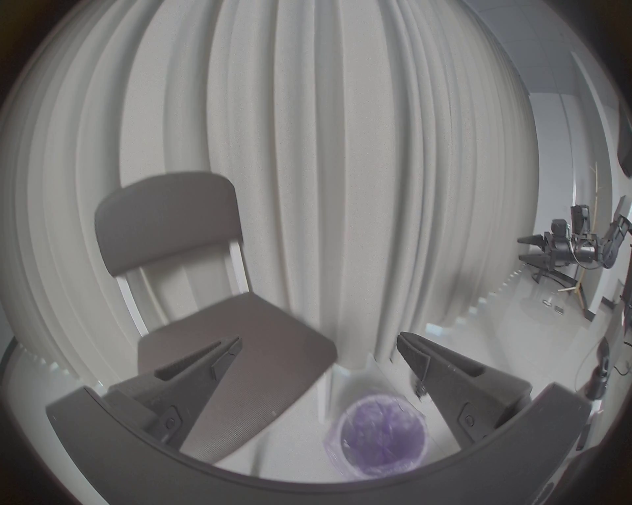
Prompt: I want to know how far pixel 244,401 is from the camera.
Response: Roughly 20.1 cm

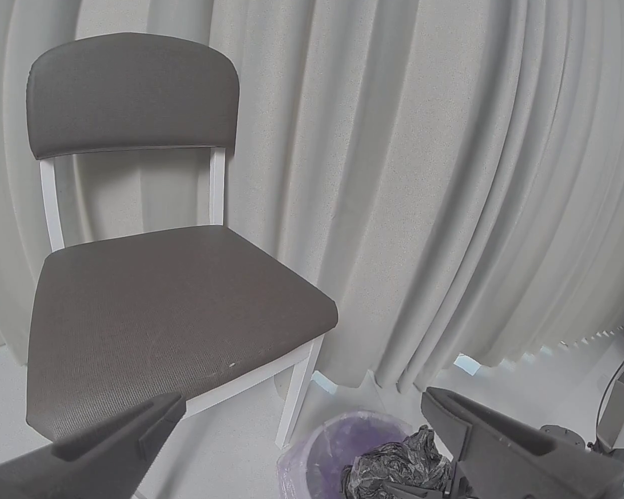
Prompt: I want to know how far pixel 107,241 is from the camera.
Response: Roughly 38.8 cm

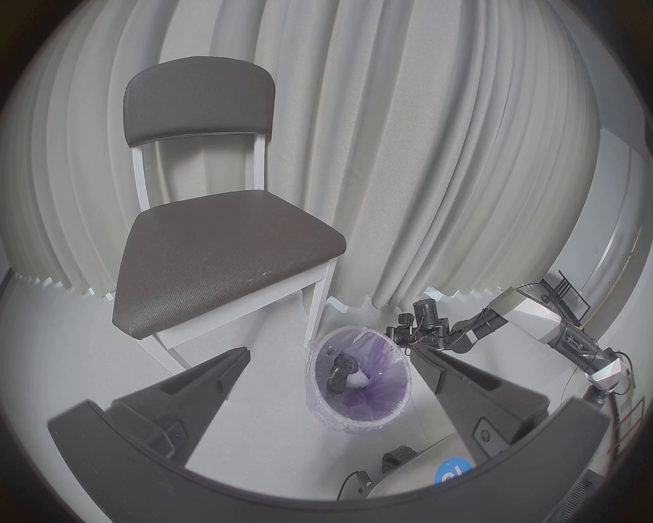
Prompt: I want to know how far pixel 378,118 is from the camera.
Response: Roughly 35.5 cm

